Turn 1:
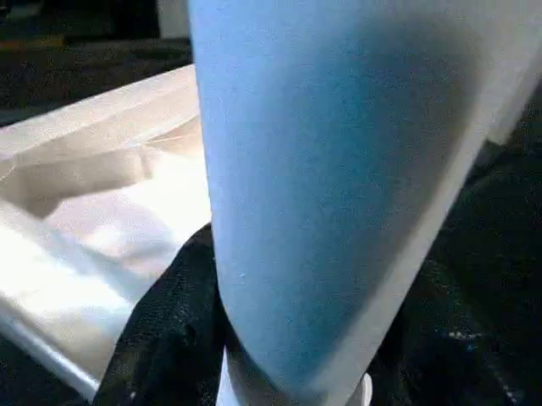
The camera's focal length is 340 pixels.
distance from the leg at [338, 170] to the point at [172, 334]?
Approximately 42 mm
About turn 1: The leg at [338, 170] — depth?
Approximately 46 mm
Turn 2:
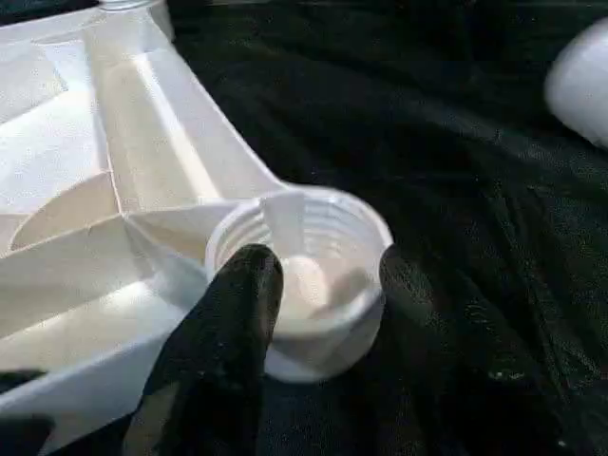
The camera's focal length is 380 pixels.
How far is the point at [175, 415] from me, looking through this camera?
Approximately 59 mm
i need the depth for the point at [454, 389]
Approximately 69 mm
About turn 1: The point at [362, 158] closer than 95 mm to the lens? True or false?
True
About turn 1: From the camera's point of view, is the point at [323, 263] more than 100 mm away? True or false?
False
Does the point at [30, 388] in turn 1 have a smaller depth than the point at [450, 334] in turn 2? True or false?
False
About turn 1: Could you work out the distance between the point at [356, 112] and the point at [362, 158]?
Approximately 6 mm
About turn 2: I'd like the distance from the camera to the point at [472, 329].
Approximately 73 mm
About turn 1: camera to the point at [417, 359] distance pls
Approximately 69 mm
